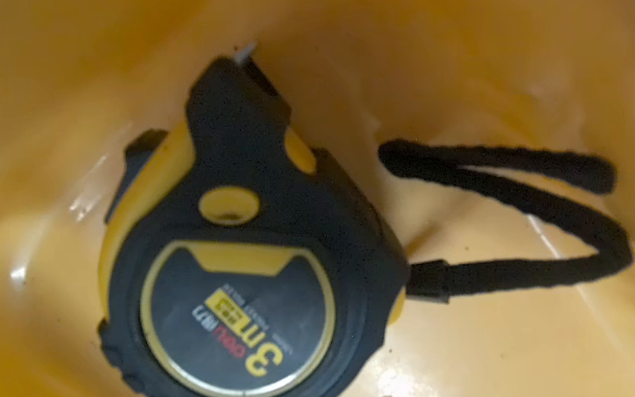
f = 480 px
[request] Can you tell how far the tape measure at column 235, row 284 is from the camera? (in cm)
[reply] 9.7cm.
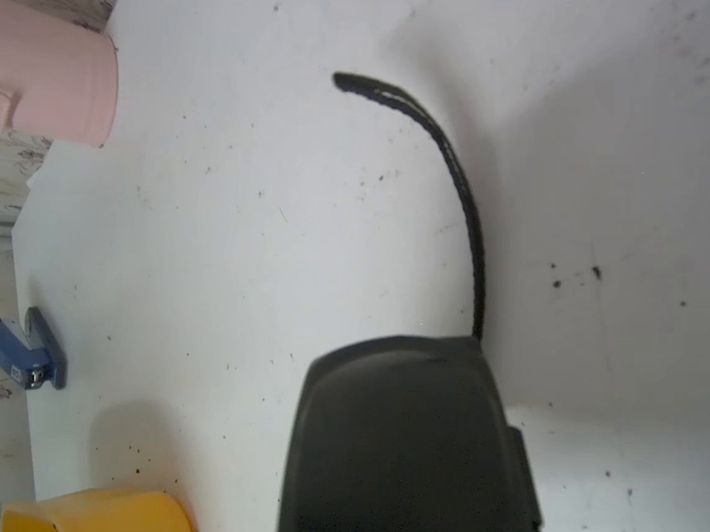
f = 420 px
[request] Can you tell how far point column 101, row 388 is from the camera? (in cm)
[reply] 40.7cm.
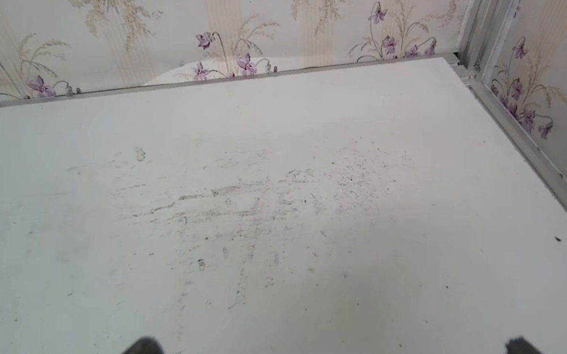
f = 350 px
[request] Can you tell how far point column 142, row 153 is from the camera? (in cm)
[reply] 35.5cm.
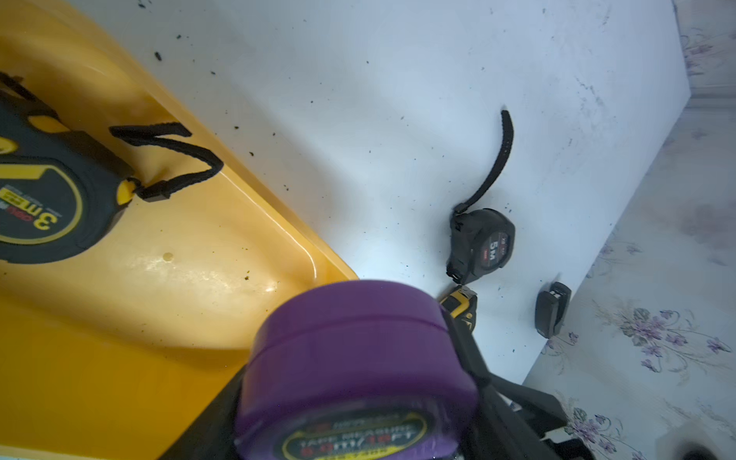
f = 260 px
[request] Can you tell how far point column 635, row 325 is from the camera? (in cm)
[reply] 53.6cm.
